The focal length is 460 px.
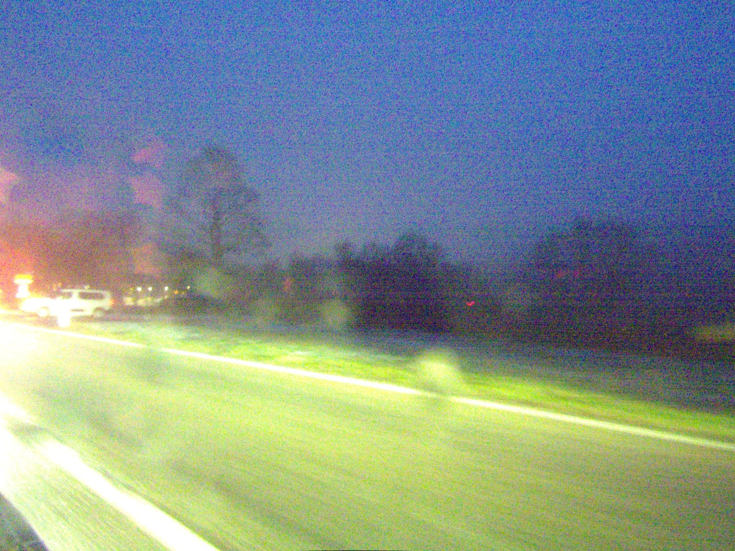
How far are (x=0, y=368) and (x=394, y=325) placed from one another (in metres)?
19.0

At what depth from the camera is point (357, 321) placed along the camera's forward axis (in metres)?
26.7

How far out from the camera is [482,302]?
21.0 m

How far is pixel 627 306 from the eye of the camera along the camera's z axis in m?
16.0

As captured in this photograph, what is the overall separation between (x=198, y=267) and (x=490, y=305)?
38.4 metres

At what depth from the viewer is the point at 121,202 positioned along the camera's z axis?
3007 mm

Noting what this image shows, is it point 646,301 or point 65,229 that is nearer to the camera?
point 646,301

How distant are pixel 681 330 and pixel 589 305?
663 centimetres

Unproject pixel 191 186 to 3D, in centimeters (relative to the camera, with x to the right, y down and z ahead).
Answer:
(-1930, -950, 4980)

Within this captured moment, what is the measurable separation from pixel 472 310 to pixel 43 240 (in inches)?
1554

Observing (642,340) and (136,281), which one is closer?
(642,340)

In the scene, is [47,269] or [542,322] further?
[47,269]

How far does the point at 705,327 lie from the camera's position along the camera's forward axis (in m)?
14.7

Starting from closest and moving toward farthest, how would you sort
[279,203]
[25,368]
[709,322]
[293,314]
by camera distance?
[279,203] → [25,368] → [709,322] → [293,314]

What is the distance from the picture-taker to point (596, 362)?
11.5m

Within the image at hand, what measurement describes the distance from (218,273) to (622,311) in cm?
3959

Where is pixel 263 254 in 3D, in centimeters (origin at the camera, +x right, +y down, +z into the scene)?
(-1215, -235, 5324)

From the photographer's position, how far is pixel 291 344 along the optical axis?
42.8ft

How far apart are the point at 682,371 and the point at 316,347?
830cm

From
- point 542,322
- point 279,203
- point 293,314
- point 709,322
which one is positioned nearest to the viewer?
point 279,203

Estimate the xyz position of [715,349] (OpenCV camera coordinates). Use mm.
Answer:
(10270, 2127, 13749)

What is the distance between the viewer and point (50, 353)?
32.8 ft

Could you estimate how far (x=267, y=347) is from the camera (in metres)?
12.5
